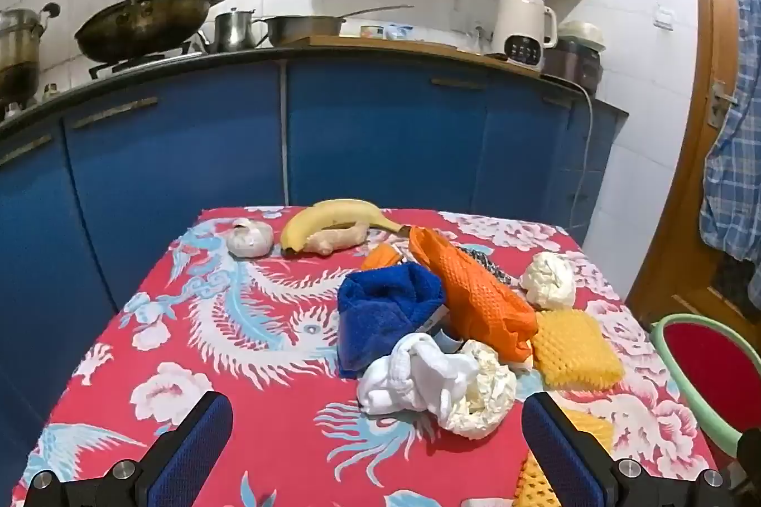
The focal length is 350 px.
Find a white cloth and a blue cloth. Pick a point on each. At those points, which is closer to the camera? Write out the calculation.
White cloth: pixel (420, 377), depth ≈ 19.5 cm
Blue cloth: pixel (383, 304), depth ≈ 23.0 cm
Depths: 19.5 < 23.0
Answer: white cloth
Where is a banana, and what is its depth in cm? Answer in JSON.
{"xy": [342, 211], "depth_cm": 42.0}
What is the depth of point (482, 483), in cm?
18.0
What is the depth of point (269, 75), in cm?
45.8
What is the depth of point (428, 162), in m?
0.71
